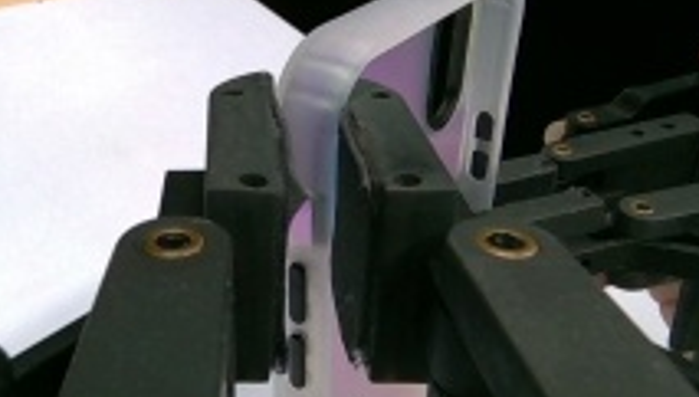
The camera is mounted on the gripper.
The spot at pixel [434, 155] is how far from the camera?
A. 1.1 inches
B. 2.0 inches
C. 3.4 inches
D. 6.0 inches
C. 3.4 inches
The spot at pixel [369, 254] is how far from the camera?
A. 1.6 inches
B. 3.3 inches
B. 3.3 inches
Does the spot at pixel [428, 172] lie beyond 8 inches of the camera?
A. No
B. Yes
A. No
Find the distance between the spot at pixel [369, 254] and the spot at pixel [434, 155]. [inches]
0.6 inches.
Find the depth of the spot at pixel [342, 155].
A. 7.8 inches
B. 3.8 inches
B. 3.8 inches
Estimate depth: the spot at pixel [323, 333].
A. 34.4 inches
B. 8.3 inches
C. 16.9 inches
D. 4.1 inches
D. 4.1 inches
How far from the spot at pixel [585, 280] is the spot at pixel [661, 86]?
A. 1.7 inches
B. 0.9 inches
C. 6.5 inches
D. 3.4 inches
C. 6.5 inches
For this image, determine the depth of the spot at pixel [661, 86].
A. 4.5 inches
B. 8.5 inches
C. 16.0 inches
B. 8.5 inches
